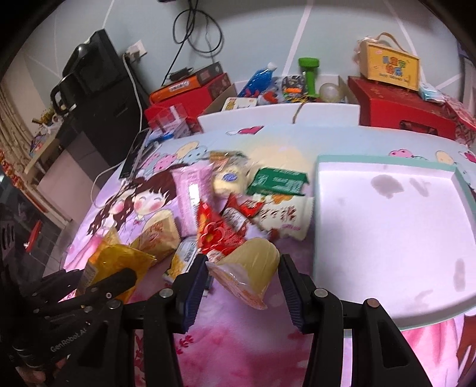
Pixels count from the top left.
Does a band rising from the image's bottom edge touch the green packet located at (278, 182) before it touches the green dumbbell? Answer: yes
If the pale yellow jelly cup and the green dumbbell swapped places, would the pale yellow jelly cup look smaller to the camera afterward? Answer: yes
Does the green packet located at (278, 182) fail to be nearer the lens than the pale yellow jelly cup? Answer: yes
